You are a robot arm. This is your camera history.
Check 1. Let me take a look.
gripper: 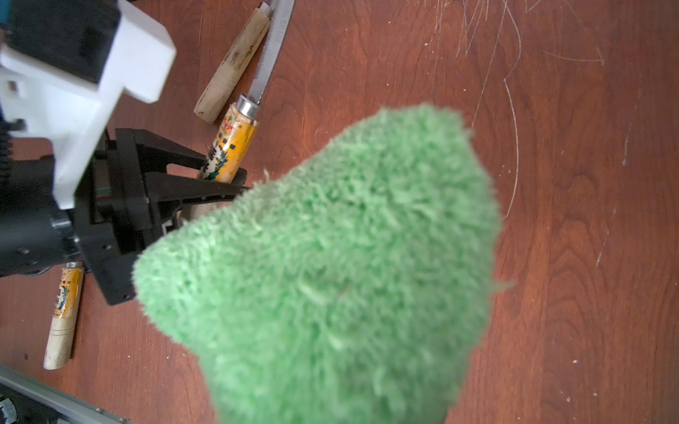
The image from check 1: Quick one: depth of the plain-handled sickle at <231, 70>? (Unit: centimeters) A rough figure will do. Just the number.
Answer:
26
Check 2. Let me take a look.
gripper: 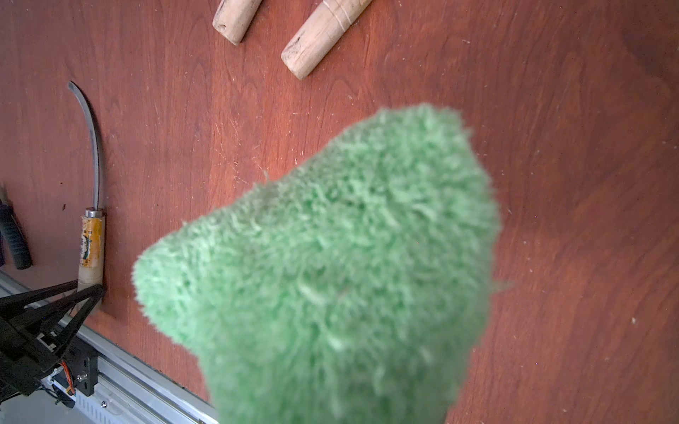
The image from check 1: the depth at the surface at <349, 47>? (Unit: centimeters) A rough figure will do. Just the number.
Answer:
24
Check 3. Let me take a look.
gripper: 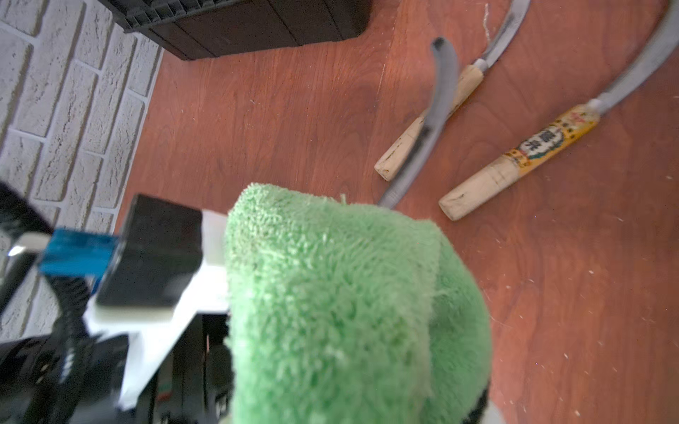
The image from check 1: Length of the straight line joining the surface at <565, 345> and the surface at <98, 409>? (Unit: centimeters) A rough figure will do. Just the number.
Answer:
53
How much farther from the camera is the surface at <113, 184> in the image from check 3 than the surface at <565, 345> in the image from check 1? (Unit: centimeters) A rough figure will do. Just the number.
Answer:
37
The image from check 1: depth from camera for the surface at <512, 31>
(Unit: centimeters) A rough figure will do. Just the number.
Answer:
21
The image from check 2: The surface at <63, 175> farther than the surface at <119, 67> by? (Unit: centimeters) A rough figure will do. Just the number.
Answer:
6
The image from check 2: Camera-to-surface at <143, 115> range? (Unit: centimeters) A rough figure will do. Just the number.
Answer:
26
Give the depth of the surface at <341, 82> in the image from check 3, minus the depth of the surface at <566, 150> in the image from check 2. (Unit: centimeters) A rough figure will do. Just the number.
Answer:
17
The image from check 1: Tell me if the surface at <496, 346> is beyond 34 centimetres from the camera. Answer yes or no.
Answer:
No.
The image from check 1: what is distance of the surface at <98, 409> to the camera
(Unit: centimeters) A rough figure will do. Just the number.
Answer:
32
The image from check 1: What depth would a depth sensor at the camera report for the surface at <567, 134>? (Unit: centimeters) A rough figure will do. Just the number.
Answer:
19
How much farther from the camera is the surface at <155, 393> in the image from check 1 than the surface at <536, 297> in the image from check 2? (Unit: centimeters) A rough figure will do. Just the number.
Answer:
14
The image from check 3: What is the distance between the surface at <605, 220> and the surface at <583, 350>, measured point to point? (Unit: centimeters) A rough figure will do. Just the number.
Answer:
9
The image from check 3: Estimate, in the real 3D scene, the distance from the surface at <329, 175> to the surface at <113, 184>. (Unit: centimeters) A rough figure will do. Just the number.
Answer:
57
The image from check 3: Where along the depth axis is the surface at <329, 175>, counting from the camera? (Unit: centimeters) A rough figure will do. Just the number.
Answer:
29
